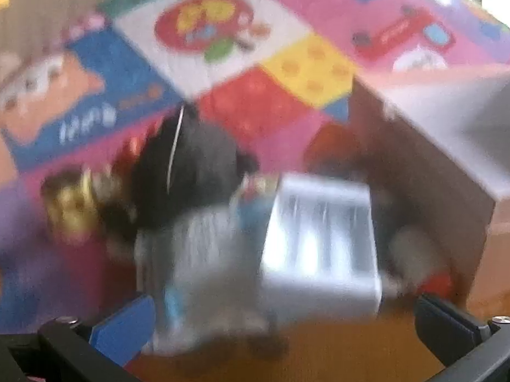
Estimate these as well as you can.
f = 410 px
1. Please tell me how long the dark plush toy is. [cm]
8.5
